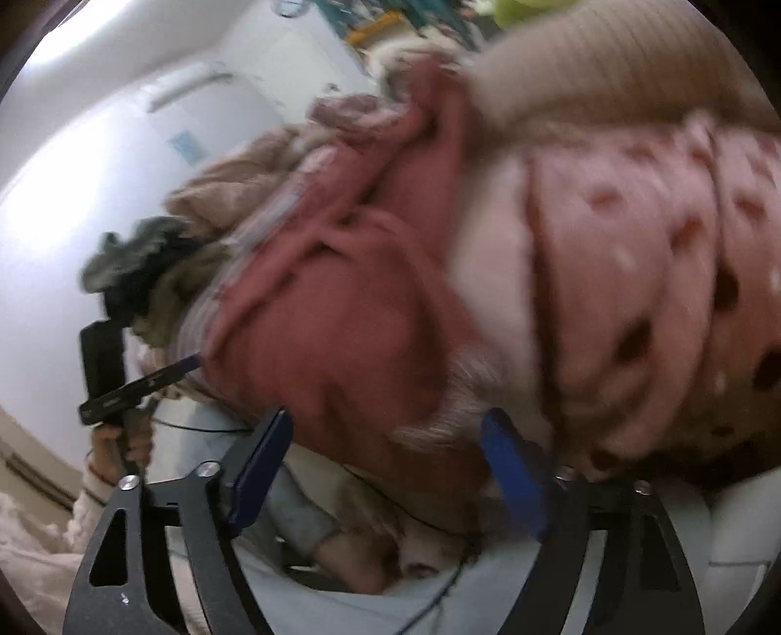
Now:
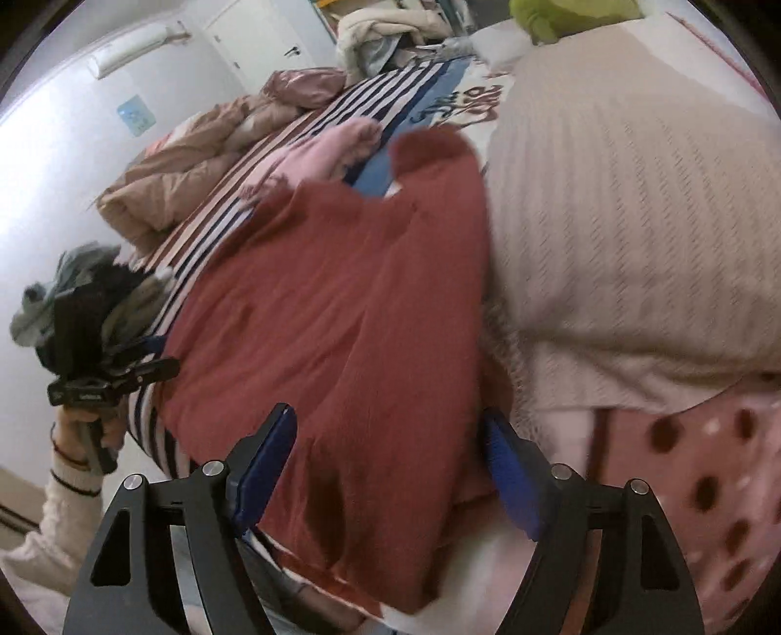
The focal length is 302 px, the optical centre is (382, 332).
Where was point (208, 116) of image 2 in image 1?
[263, 138]
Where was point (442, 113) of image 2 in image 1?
hidden
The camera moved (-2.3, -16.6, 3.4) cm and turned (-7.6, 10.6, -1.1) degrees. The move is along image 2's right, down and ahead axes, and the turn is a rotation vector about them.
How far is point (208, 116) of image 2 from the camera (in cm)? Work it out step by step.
Same point in image 1: (263, 138)
Lens distortion: too large to triangulate
Estimated depth ≈ 85.1 cm
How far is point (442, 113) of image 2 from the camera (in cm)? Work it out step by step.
Same point in image 1: hidden, so can't triangulate
Estimated depth ≈ 38.9 cm
